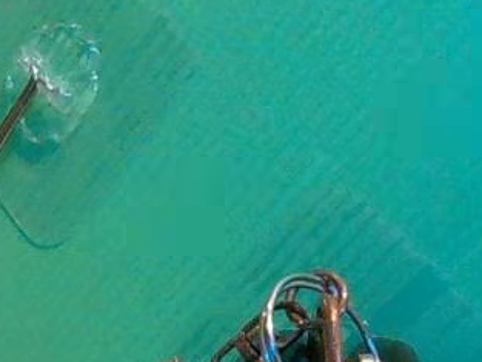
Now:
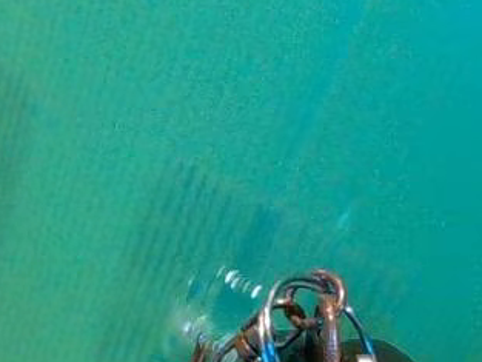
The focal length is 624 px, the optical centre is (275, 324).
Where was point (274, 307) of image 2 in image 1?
on the gripper
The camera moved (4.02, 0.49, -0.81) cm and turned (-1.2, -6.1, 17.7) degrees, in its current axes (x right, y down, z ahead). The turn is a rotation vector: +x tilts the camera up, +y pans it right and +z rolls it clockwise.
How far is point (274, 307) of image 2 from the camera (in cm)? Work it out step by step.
In image 1: it moves with the camera, so can't triangulate
Depth ≈ 10.0 cm
